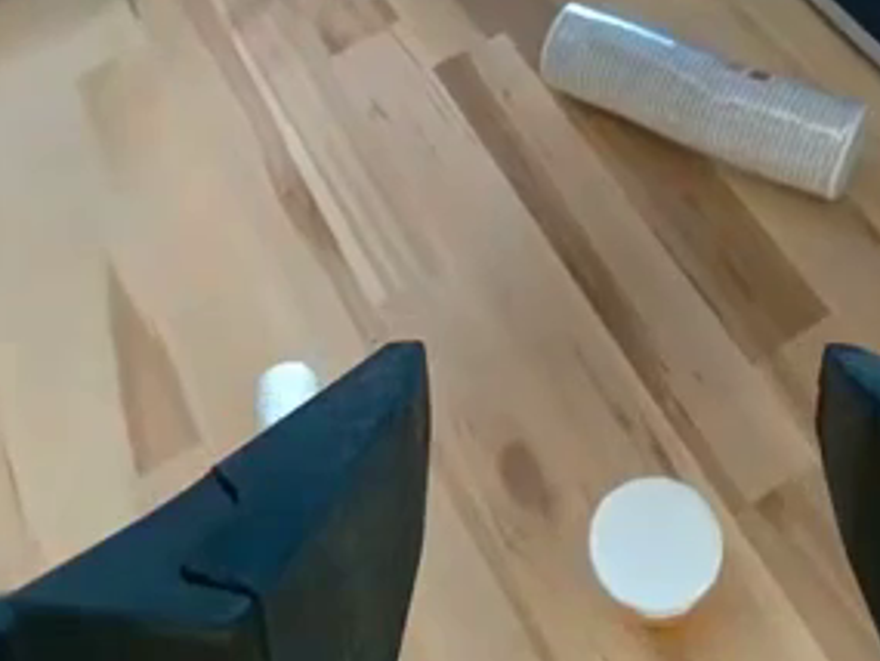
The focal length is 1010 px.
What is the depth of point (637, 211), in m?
0.491
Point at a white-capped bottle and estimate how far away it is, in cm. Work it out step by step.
Position in the image: (653, 548)
Endpoints: (656, 477), (656, 619)
Size in pixels = 619 - 477 = 142 px
Real size ≈ 4.7 cm
Depth = focal length * real size / size in pixels = 1010 * 4.7 / 142 = 33.4 cm
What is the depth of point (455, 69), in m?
0.550
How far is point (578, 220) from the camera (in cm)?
49.2
